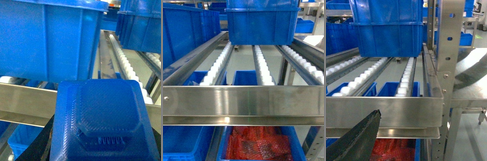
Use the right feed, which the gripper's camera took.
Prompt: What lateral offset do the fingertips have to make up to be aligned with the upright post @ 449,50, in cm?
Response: right by 5.4 centimetres

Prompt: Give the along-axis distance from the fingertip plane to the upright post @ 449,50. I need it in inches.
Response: roughly 9.5 inches

